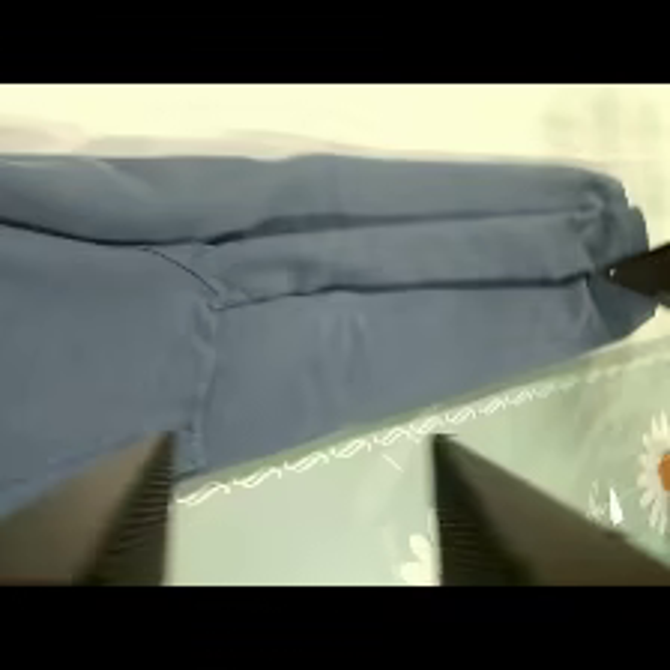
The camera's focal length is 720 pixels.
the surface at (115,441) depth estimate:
34.5 cm
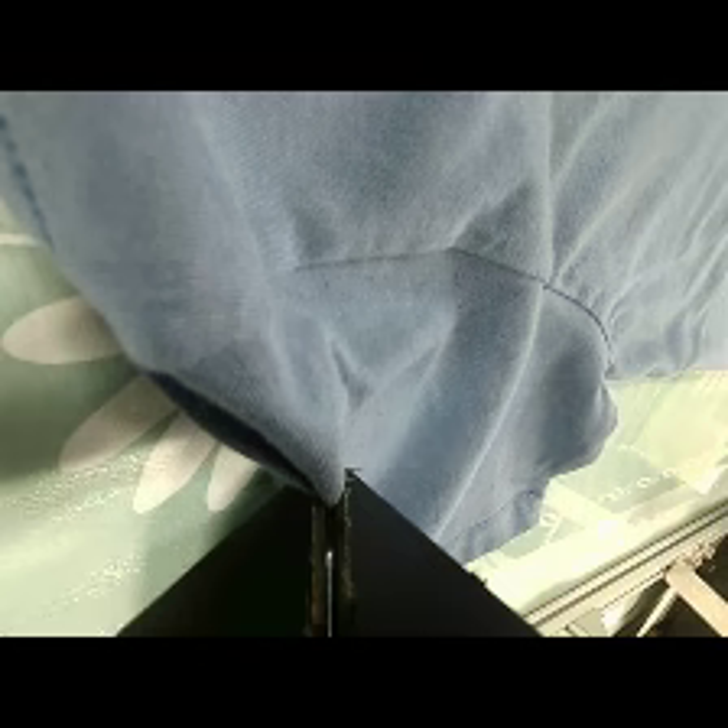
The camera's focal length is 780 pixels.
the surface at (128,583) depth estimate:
17.0 cm
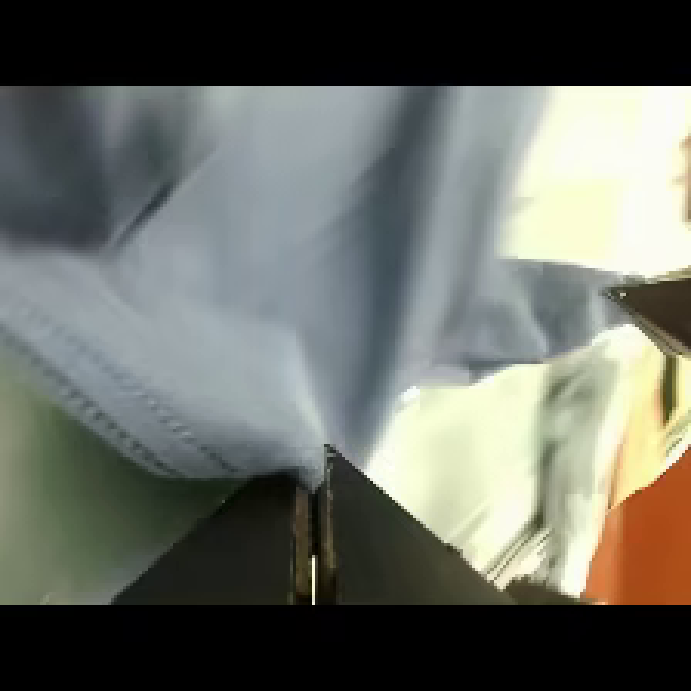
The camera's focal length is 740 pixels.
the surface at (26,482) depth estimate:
23.6 cm
